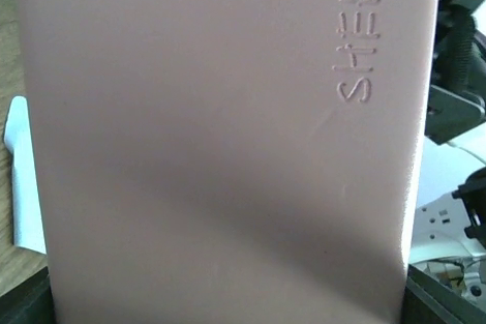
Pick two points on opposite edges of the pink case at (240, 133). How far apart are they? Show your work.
Real size ≈ 6.6 cm
Endpoints: (32, 133), (422, 133)
Size in pixels = 422 - 32 = 390 px
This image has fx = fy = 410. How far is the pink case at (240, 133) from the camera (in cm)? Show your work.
Depth = focal length · real size / size in pixels = 410 · 6.6 / 390 = 6.9 cm
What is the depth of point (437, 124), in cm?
26.1
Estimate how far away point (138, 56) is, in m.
0.065
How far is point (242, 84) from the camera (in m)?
0.065
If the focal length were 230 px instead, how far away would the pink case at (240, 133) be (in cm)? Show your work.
Depth = focal length · real size / size in pixels = 230 · 6.6 / 390 = 3.9 cm
